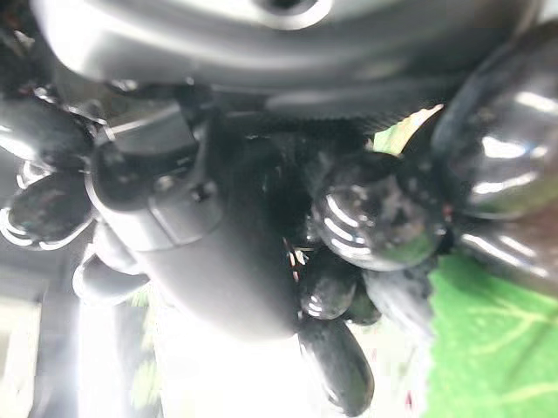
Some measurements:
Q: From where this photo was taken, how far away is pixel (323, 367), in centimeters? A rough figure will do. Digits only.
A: 9
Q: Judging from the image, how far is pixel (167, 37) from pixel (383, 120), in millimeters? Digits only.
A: 52
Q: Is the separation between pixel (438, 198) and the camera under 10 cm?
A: yes
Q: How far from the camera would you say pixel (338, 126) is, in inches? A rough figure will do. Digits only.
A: 3
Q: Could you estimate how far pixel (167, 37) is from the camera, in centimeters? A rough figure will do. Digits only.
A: 4
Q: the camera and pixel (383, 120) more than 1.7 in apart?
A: yes
